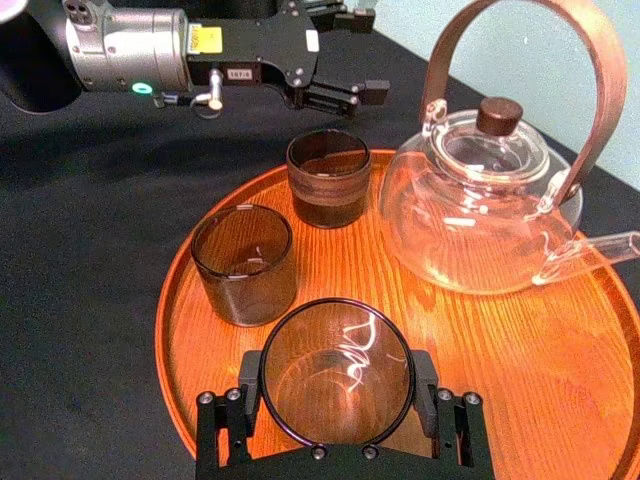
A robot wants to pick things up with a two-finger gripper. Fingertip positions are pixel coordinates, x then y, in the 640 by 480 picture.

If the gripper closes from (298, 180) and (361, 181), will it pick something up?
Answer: No

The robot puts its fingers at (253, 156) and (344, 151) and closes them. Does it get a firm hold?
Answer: No

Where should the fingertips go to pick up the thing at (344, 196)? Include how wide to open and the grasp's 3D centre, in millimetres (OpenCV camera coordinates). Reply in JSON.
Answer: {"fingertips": [[278, 182], [381, 179]], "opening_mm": 90, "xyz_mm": [6, -57, 345]}

